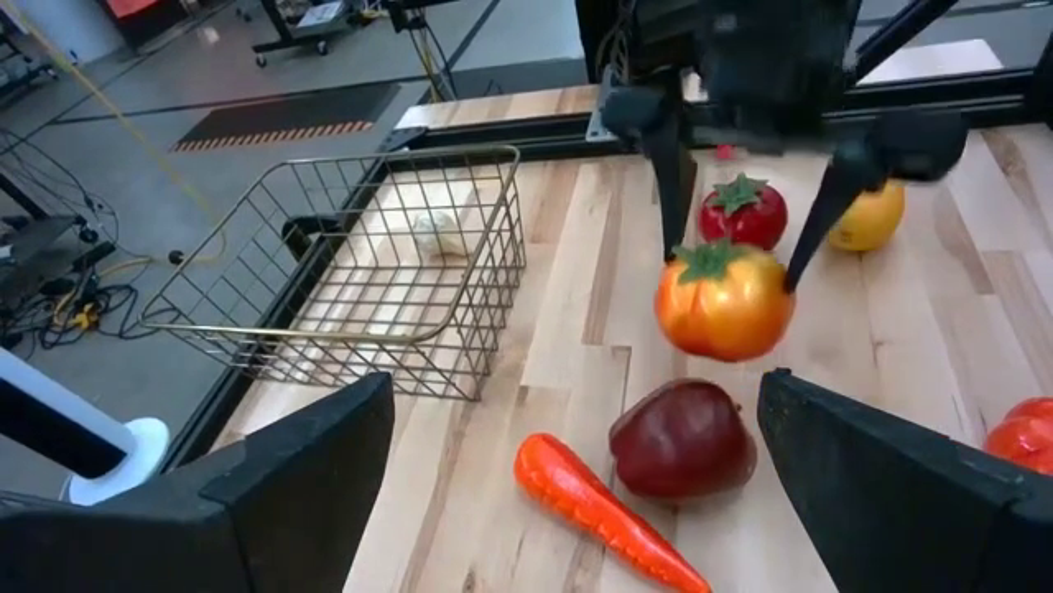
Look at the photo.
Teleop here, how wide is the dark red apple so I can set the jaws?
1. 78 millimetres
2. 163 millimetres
1. 78 millimetres
